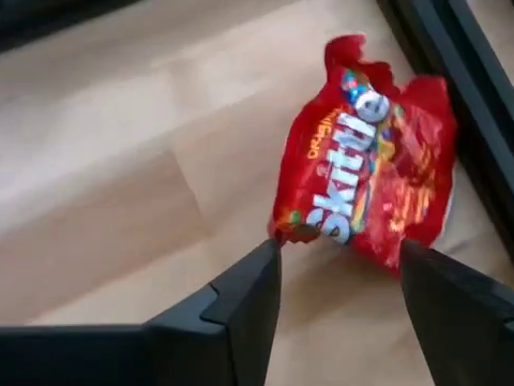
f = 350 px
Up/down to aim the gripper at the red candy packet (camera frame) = up
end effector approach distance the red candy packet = 0.8cm
